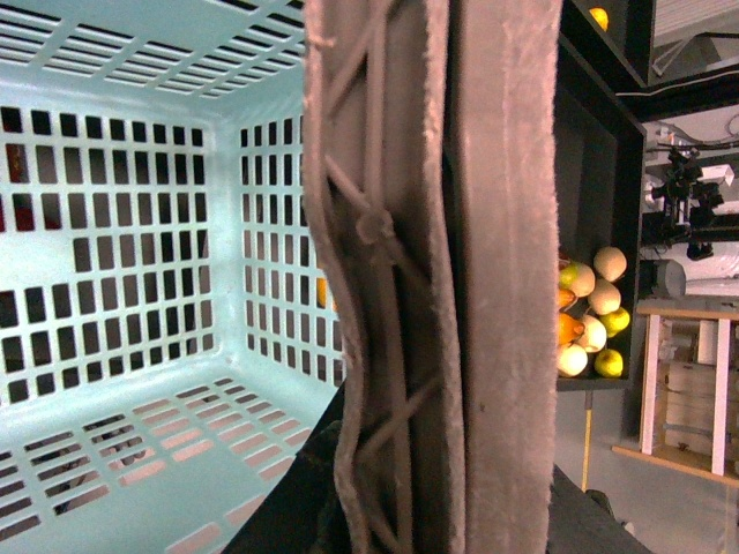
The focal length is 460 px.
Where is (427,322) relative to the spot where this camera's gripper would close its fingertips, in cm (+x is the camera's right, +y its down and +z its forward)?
(0.1, -1.5, -2.7)

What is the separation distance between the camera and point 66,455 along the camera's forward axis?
0.261 metres

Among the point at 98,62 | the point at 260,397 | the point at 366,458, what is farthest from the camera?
the point at 260,397

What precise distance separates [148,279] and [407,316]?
293 mm

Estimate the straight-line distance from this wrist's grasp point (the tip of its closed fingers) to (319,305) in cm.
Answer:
21.4

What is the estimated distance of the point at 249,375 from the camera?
1.157 ft

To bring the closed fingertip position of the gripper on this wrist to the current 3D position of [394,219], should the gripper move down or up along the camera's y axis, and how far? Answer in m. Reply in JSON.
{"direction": "up", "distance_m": 0.032}

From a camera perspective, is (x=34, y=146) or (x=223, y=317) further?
(x=223, y=317)

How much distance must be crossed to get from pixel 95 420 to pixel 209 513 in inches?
4.51

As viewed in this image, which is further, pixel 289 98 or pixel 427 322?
pixel 289 98

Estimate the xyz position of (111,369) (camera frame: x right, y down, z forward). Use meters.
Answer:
(-0.177, 0.060, 0.314)

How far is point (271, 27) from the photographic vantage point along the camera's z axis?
214 millimetres

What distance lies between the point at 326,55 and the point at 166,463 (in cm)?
26.0

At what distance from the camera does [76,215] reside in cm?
28.3

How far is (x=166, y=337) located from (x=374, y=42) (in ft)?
1.022

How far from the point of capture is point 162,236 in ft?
1.062

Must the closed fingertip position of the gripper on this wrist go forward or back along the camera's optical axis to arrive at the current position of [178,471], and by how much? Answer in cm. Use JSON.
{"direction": "forward", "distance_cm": 15.5}

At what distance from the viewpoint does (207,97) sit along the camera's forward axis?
0.308m

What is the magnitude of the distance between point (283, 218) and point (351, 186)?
0.823 feet

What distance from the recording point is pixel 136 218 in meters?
0.308

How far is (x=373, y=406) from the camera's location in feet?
0.248

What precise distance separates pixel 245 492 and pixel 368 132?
22.8 centimetres

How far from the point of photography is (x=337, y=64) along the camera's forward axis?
0.073m

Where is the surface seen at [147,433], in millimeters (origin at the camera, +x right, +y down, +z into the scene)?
(-138, 93, 285)

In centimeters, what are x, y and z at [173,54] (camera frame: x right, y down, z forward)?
(-10.1, -11.8, 23.6)

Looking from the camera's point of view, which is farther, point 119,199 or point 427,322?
point 119,199

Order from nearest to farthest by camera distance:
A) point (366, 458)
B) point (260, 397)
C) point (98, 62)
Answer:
point (366, 458) → point (98, 62) → point (260, 397)
